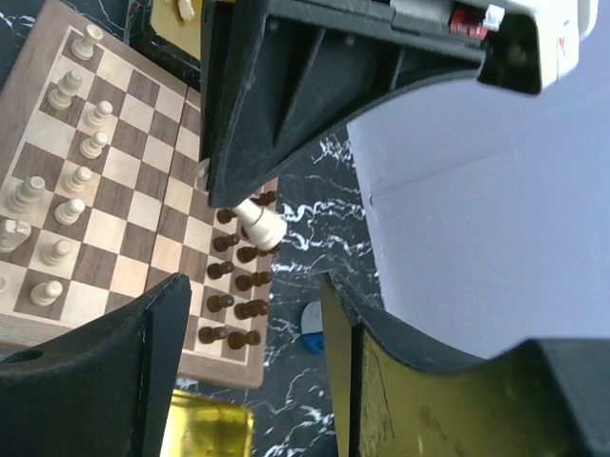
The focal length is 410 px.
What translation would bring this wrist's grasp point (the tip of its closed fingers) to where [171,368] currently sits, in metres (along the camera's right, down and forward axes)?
(-0.020, 0.022, -0.030)

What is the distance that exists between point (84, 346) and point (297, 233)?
0.478m

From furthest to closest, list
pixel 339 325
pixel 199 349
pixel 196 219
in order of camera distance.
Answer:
pixel 196 219 → pixel 199 349 → pixel 339 325

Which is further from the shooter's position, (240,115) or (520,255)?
(520,255)

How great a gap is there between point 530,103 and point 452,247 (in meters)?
0.222

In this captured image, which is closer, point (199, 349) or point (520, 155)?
point (199, 349)

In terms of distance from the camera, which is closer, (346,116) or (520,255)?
(346,116)

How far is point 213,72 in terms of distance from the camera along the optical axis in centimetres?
16.2

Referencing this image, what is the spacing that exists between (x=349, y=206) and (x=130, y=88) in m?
0.389

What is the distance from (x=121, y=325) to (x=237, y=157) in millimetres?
88

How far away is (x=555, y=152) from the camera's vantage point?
56.1cm

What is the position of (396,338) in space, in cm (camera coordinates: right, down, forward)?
(1.9, 2.2, 8.6)

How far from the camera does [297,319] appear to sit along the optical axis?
50.5cm

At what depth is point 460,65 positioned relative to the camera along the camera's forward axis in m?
0.172

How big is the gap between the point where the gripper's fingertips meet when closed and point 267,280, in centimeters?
24.8

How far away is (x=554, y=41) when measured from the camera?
0.602ft

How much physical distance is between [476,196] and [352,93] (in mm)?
509

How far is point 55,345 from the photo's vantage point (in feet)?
0.250

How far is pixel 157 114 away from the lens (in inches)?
15.42

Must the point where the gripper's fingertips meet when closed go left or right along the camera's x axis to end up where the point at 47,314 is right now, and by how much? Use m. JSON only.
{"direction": "left", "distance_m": 0.160}

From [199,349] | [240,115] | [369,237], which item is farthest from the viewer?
[369,237]

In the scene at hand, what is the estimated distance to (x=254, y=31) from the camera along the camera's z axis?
128mm

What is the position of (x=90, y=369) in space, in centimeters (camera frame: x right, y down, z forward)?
(-3.5, 2.3, 6.4)

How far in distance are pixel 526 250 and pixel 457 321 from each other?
139mm

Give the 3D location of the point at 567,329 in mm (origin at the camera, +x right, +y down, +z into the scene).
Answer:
(330, 128, 541)

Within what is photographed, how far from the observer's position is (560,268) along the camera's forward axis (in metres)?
0.549

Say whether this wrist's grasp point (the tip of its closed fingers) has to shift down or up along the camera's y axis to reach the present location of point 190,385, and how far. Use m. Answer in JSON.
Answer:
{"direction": "down", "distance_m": 0.120}
